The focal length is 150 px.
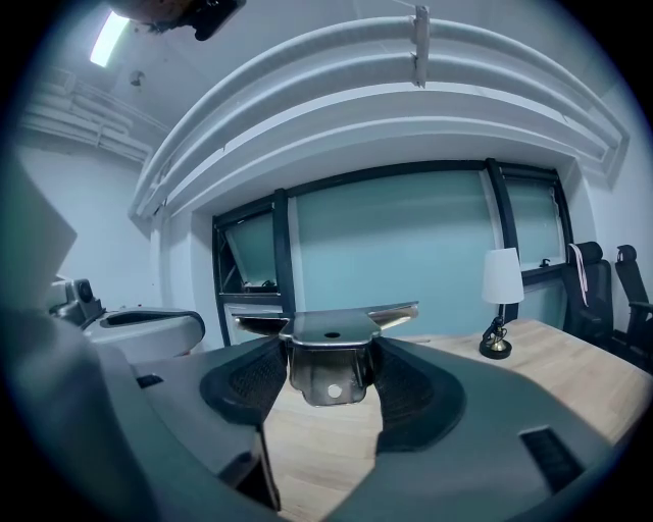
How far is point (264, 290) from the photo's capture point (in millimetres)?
1510

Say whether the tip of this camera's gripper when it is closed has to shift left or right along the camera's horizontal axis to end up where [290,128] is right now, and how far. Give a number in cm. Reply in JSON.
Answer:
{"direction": "left", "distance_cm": 23.1}

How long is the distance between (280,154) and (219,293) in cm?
143.7

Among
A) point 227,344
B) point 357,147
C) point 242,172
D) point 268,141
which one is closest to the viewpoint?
point 357,147

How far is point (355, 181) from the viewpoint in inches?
41.24

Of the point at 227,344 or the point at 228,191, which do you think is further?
the point at 227,344

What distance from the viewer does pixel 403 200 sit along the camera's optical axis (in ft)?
3.137

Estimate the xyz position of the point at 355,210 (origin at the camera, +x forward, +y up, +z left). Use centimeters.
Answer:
(106.4, 37.3, -19.7)

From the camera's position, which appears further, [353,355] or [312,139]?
[312,139]

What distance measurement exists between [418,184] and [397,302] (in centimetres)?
83.9

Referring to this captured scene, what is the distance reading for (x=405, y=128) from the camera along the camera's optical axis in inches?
24.66

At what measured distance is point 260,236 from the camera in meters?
1.407

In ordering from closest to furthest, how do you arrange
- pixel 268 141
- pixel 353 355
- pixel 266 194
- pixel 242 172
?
1. pixel 353 355
2. pixel 268 141
3. pixel 242 172
4. pixel 266 194

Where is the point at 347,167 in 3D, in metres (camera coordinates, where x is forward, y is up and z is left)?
(0.942, 0.642, -0.130)

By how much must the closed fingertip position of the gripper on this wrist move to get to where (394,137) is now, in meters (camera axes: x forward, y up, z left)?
(0.543, 0.722, -0.360)

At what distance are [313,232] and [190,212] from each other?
1.322 meters

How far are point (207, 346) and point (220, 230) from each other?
1233 mm

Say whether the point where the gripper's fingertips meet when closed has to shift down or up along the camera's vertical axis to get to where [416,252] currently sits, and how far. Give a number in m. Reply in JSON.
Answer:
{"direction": "up", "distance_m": 0.120}

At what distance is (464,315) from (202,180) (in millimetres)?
2347

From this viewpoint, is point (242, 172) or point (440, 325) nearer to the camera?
point (440, 325)

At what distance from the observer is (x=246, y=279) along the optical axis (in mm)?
1590

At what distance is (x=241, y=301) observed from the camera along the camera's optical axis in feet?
4.401

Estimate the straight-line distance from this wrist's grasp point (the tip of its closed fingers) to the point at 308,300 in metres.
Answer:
1.124

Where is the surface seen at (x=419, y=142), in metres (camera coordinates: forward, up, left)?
(0.662, 0.681, -0.518)

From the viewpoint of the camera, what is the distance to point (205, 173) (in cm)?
99.2

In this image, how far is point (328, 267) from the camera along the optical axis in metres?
1.137

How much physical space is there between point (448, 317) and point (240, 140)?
1863mm
